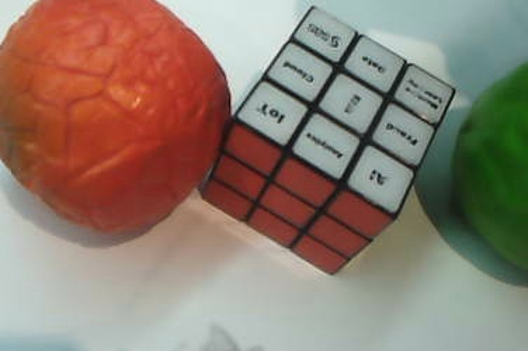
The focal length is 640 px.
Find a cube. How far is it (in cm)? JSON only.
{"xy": [326, 142], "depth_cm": 19.2}
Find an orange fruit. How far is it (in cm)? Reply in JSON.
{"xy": [104, 104], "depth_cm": 16.8}
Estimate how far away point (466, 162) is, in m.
0.22
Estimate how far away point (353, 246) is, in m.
0.21
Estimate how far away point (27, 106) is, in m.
0.17
